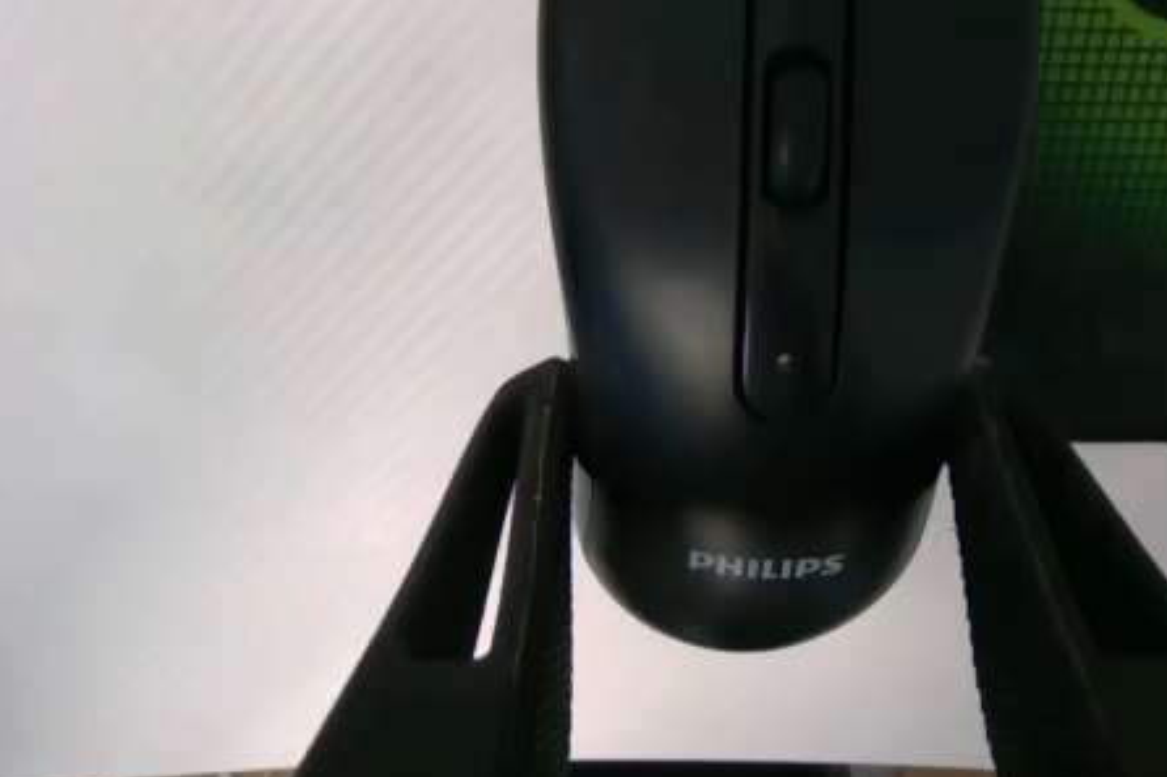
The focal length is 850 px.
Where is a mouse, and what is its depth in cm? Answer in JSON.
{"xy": [788, 95], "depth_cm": 8.9}
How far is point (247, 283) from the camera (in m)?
0.190
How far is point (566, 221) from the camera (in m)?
0.099
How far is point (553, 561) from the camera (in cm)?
9.2
